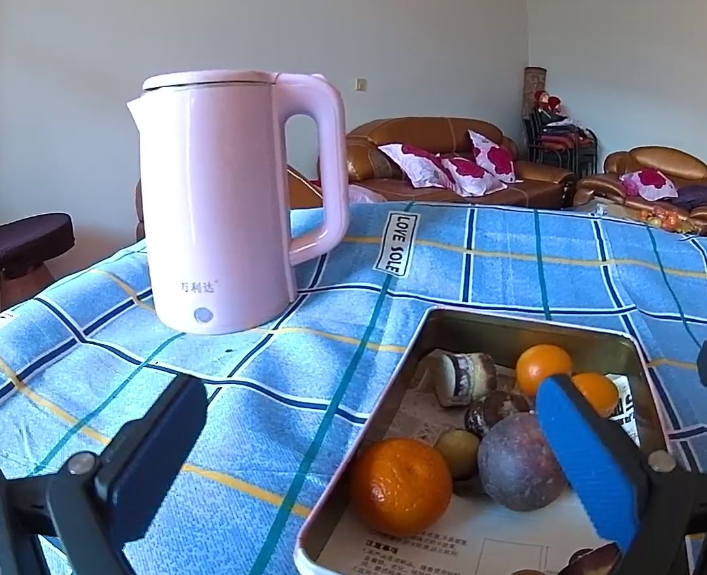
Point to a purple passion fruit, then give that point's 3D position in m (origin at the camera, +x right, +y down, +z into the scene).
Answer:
[519,459], at (0.071, 0.076, 0.152)

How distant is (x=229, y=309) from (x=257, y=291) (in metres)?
0.029

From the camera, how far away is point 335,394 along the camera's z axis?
255mm

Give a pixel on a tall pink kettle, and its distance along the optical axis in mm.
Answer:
(225, 202), 300 mm

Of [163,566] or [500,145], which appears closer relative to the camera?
[163,566]

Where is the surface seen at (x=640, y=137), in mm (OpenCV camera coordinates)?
(2915, -1492, 3086)

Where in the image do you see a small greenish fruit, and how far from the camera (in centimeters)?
[459, 452], 18.5 centimeters

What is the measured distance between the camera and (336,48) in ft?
7.663

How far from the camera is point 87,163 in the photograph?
5.389ft

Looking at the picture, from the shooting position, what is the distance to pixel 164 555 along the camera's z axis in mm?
139

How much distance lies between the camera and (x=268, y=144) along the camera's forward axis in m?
0.305

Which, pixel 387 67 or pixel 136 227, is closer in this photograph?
pixel 136 227

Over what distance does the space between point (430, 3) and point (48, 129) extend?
2965mm

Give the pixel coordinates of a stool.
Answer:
[15,241]

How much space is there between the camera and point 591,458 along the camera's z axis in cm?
7.4

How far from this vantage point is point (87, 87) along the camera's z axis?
149.7 cm

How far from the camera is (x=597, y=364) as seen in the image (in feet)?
0.775

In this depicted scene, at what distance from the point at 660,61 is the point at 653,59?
0.076 metres

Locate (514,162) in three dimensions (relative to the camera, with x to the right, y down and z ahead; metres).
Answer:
(1.436, -1.104, 3.238)

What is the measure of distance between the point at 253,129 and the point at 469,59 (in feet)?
11.990

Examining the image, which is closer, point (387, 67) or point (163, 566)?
point (163, 566)
